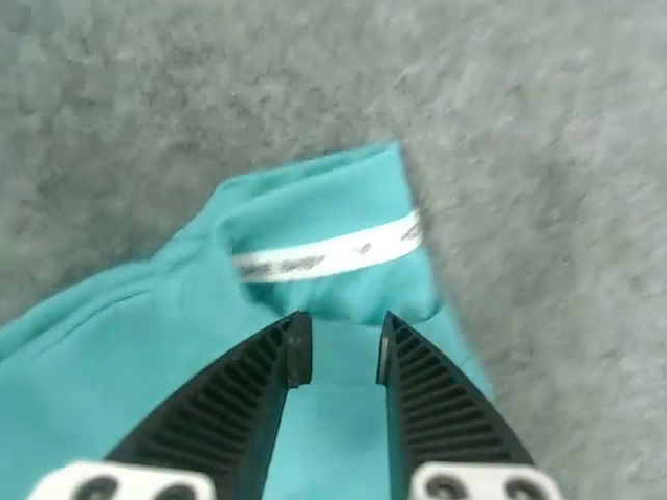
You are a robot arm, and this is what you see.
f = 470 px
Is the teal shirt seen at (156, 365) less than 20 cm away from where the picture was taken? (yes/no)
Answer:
Yes
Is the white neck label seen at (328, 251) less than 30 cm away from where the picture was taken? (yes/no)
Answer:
Yes
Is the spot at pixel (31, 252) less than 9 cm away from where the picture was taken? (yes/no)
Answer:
No
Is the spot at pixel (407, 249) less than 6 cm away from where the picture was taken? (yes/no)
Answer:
No
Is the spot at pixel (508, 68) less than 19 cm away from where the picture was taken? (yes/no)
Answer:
Yes
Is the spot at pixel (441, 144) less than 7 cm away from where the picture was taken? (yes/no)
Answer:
No
